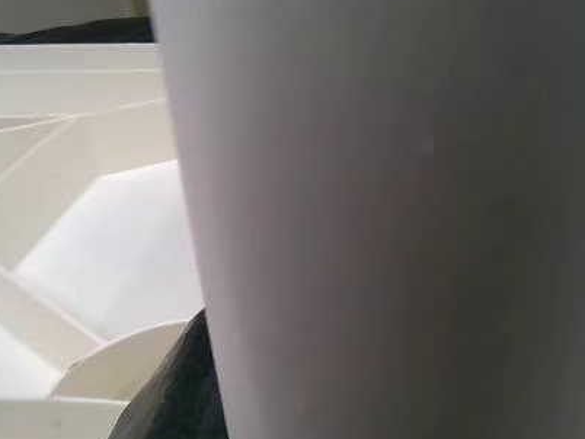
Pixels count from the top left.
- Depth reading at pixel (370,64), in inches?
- Depth: 1.7 in.
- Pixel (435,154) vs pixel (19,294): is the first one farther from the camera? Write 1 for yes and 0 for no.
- 0
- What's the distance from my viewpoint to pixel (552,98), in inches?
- That's 1.7 in.
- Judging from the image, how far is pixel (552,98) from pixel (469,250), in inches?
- It comes to 0.5 in.
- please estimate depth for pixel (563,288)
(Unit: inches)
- About 1.9 in from the camera.
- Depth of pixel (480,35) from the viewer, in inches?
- Close to 1.6 in.
